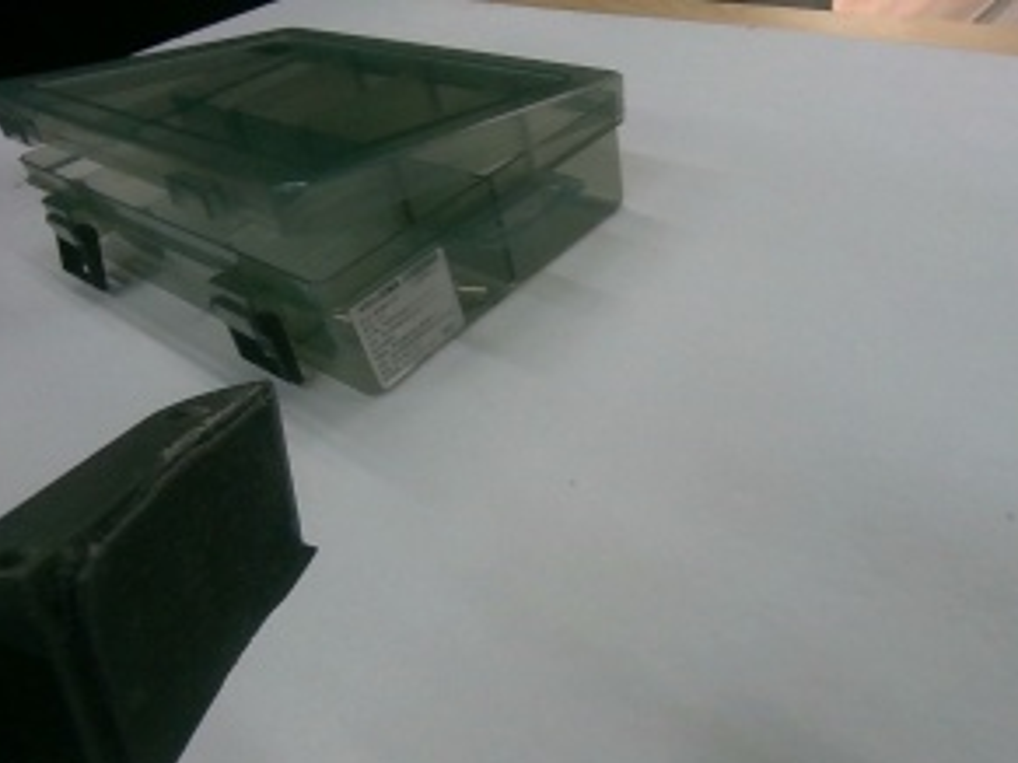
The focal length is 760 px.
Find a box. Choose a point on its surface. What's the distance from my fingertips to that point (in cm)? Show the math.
Where the fingertips would meet: at (674, 464), depth ≈ 11.2 cm
Box: at (309, 194), depth ≈ 19.0 cm
Ahead = object depth − fingertip depth = 19.0 − 11.2 = 7.8 cm
Right of the fingertips ≈ -8.5 cm
Down from the fingertips ≈ -6.3 cm
Distance = √(ahead² + right² + down²) = √(7.8² + (-8.5)² + (-6.3)²) = 13.1 cm
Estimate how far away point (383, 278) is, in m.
0.208
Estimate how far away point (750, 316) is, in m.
0.229
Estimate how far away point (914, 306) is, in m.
0.221
